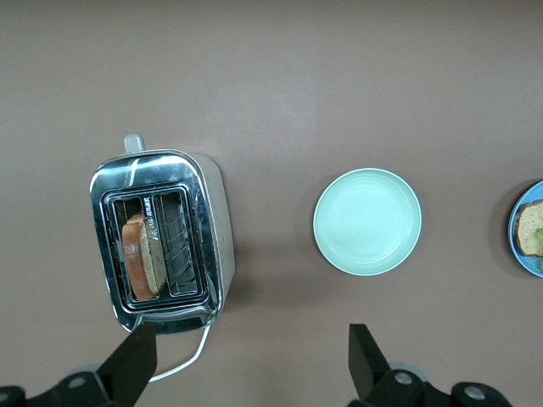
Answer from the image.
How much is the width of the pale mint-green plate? ~7.8 in
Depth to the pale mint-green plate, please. ~24.0 in
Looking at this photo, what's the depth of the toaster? ~17.2 in
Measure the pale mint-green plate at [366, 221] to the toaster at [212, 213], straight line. ~12.1 in
